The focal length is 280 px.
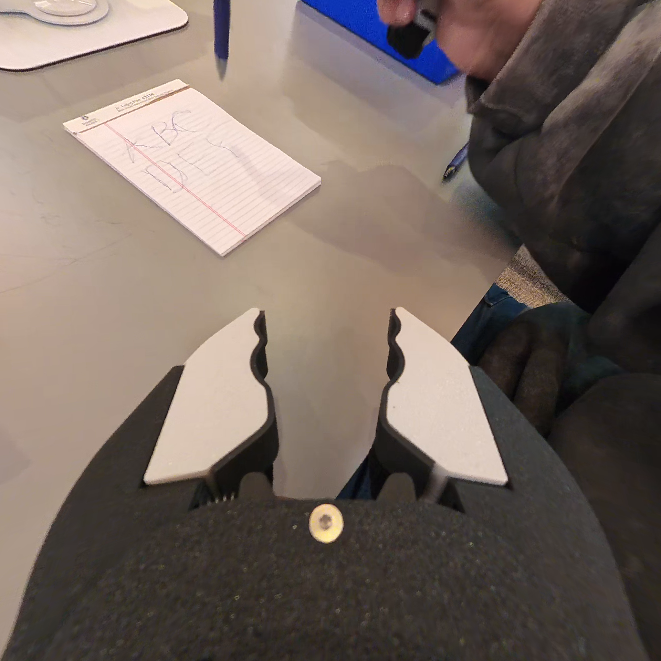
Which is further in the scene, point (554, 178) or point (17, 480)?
point (554, 178)

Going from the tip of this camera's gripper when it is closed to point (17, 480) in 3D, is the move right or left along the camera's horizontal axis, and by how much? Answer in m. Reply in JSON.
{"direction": "left", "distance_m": 0.172}

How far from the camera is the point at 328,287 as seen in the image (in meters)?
0.229

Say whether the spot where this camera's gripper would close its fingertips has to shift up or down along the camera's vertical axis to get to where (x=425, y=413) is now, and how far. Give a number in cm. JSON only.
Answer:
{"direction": "down", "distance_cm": 3.2}

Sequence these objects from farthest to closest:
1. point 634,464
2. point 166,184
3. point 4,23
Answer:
1. point 4,23
2. point 166,184
3. point 634,464

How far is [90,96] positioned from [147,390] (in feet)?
1.040

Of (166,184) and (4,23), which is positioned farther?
(4,23)

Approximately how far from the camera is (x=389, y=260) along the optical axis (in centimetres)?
24.9

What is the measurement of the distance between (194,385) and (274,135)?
0.308 meters

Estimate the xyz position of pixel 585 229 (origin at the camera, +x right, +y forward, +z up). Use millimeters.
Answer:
(213, 231, 84)

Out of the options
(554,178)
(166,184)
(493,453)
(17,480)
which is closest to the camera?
(493,453)

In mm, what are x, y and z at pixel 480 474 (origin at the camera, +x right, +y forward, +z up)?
(33, 60, -31)

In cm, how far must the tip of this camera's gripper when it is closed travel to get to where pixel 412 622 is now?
11.7

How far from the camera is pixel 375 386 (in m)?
0.202

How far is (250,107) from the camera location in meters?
0.306

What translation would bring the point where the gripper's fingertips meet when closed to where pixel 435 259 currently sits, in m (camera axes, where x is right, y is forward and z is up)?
(0.099, 0.113, 0.056)

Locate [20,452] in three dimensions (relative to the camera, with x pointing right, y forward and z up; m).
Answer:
(-0.177, 0.158, -0.070)

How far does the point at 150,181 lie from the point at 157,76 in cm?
16.2

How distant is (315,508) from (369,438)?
0.145 m

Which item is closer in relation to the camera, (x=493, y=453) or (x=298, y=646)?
(x=298, y=646)

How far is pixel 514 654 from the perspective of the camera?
36 millimetres

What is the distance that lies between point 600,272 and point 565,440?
163mm

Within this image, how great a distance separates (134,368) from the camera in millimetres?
184

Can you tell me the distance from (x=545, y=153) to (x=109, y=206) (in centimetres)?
33.7

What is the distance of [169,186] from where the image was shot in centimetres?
24.5

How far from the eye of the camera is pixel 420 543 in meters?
0.047

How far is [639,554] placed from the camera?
0.157m
